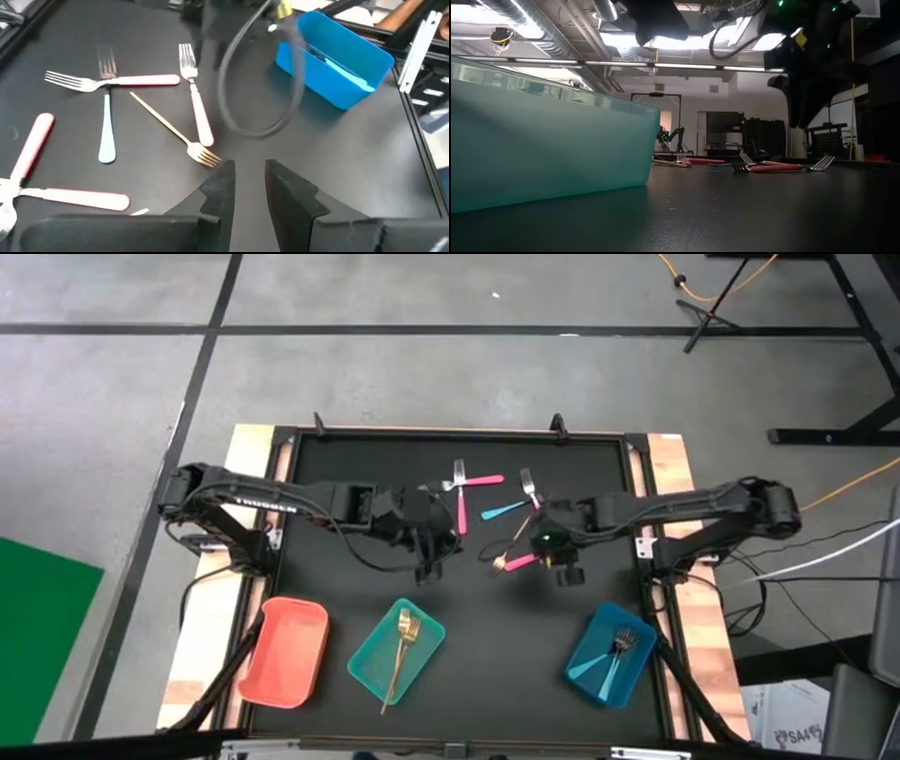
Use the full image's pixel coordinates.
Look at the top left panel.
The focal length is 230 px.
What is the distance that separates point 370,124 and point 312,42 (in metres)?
0.211

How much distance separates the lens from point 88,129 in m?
0.331

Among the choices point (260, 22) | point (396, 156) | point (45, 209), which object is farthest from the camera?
point (396, 156)

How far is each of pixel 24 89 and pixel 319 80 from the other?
1.553 ft

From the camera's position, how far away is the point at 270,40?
48.5cm

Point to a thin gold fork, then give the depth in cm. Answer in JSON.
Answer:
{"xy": [172, 130], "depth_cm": 34.5}

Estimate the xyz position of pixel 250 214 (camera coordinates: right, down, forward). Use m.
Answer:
(0.034, 0.117, 0.300)

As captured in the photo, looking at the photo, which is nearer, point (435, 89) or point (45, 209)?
point (45, 209)

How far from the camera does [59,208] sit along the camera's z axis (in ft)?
0.902

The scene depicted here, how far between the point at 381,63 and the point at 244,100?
0.265 metres

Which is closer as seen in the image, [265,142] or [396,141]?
[265,142]

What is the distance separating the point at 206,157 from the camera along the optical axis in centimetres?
33.1

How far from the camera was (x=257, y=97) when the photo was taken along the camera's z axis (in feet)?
1.316

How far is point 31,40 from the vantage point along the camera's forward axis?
399mm

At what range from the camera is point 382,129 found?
0.403 m

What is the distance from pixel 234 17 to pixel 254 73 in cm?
23.5

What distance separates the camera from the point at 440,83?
1.779ft

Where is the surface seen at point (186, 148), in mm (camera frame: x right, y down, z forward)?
(-56, 33, 335)
